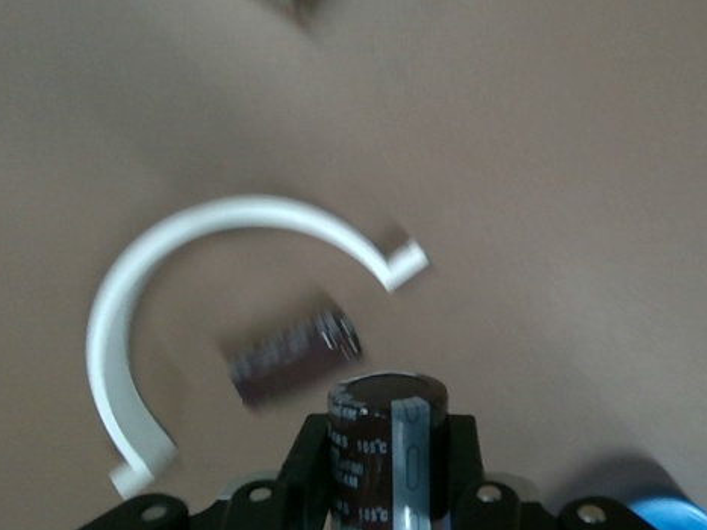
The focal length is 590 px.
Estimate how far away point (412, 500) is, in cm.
13.5
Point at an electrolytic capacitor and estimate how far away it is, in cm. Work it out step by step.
Pixel: (383, 483)
Edges: (333, 483), (433, 483)
Size in the image = 433 - 333 = 100 px
True size: about 2.4 cm
Depth = focal length * true size / size in the image = 590 * 2.4 / 100 = 14.2 cm
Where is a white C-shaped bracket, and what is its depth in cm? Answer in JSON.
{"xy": [124, 282], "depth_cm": 28.5}
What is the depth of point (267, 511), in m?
0.112
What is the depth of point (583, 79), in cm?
30.1
